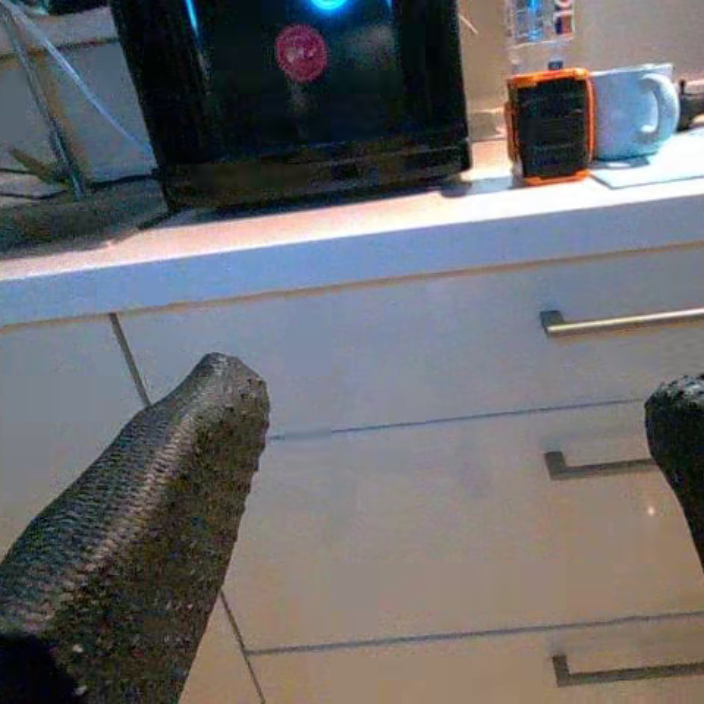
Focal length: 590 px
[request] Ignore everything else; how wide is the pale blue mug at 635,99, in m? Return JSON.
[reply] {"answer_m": 0.066}
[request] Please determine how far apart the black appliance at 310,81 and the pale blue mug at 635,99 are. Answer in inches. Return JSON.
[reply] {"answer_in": 11.2}
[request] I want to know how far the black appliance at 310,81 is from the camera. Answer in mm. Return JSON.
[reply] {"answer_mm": 531}
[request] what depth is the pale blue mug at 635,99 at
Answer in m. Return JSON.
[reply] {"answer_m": 0.482}
